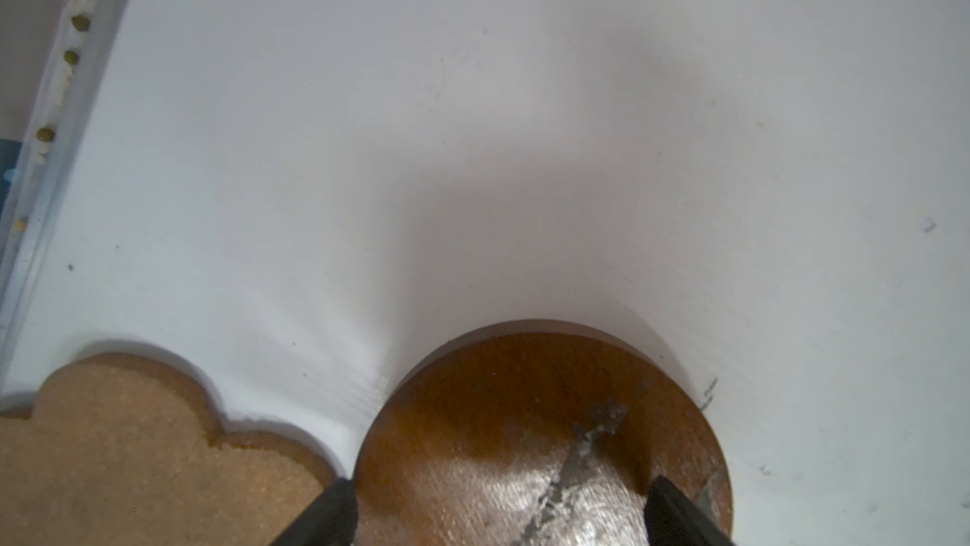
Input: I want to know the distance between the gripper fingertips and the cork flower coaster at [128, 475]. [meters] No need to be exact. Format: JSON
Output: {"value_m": 0.11}
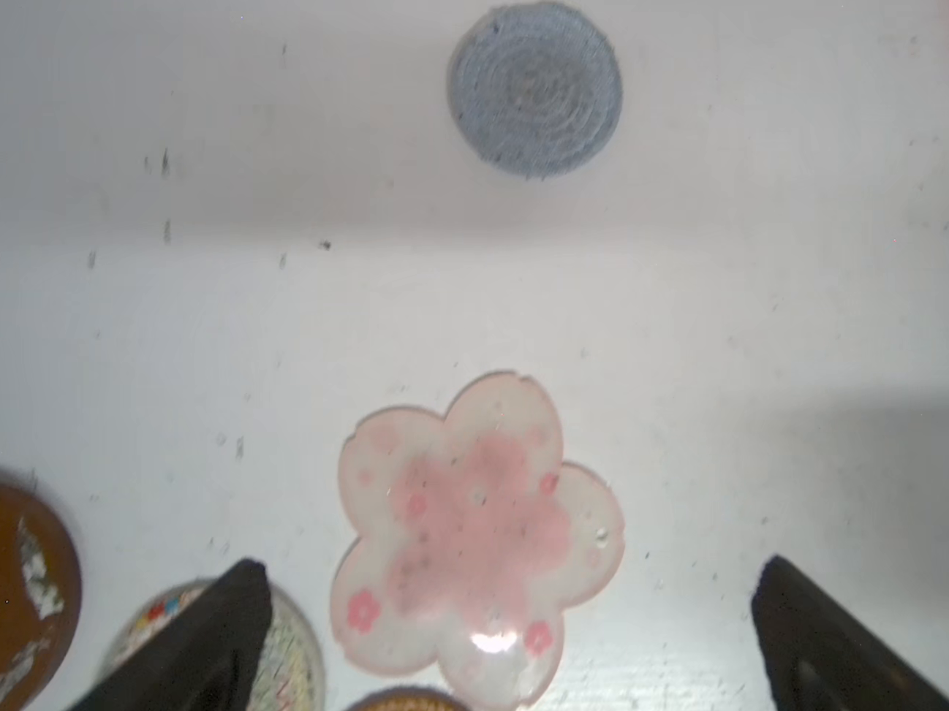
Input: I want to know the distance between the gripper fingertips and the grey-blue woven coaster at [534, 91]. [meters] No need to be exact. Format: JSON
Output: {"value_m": 0.27}
